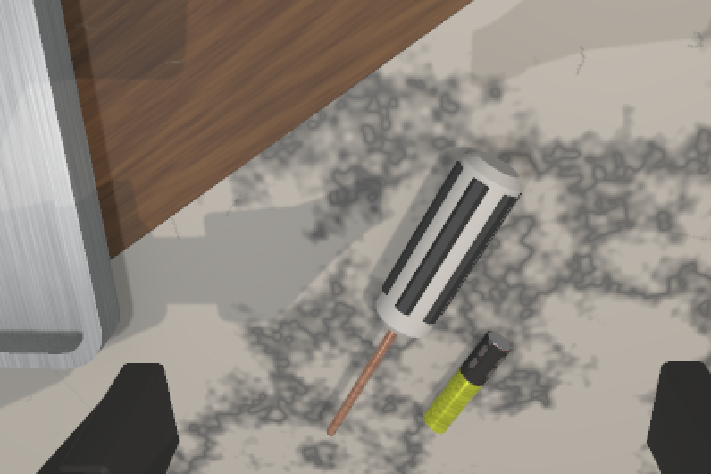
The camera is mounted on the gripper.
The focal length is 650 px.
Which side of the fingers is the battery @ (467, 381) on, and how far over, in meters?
0.023 to the right
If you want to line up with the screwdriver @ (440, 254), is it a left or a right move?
right
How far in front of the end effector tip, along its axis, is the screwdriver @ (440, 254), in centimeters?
10.4
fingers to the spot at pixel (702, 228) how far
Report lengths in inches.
6.4
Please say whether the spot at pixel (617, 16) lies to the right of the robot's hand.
Yep.
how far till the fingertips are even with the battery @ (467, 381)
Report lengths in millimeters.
114
